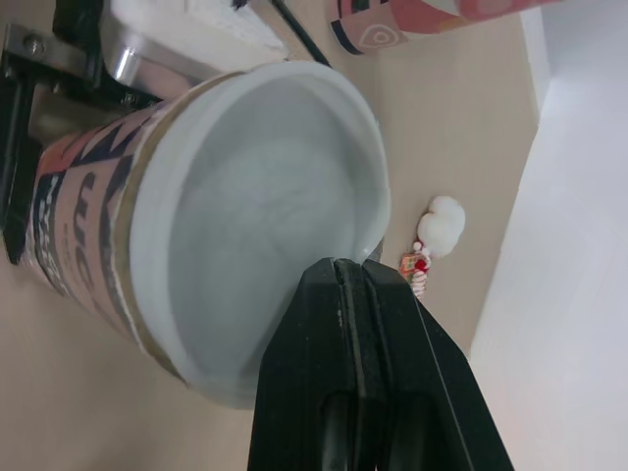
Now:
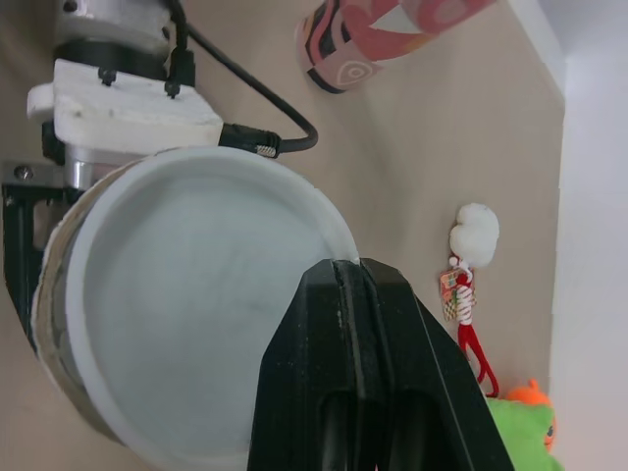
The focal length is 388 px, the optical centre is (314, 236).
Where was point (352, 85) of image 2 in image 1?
[372, 50]
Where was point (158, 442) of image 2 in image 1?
[210, 366]
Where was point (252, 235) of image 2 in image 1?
[315, 179]
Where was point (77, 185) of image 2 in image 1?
[118, 78]
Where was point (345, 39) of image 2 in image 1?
[382, 1]
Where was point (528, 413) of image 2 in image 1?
hidden
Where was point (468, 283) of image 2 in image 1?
[425, 269]
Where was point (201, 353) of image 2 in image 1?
[247, 287]
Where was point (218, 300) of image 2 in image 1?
[269, 237]
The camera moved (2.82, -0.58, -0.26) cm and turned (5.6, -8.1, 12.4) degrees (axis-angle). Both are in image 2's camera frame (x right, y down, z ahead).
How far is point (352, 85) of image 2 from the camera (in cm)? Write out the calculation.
Match in image 1: (372, 50)
Lens distortion: small
With the camera's turn undone = (372, 50) rotated by (-5.6, 8.1, -12.4) degrees = (388, 77)
Shift in x = 388 - 352 = 36 px
Pixels from centre = 388 - 314 = 74 px
Depth = (focal length * move right - pixels from centre * move ahead) / shift = (388 * 2.82 - 74 * (-0.26)) / 36 = (1094.16 - (-19.24)) / 36 = 1113.4 / 36 = 30.9 cm
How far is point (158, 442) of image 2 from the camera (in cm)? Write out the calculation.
Match in image 1: (210, 366)
Lens distortion: small
With the camera's turn undone = (210, 366) rotated by (-5.6, 8.1, -12.4) degrees = (298, 420)
Shift in x = 298 - 158 = 140 px
Pixels from centre = 298 - 314 = -16 px
Depth = (focal length * move right - pixels from centre * move ahead) / shift = (388 * 2.82 - (-16) * (-0.26)) / 140 = (1094.16 - 4.16) / 140 = 1090 / 140 = 7.8 cm
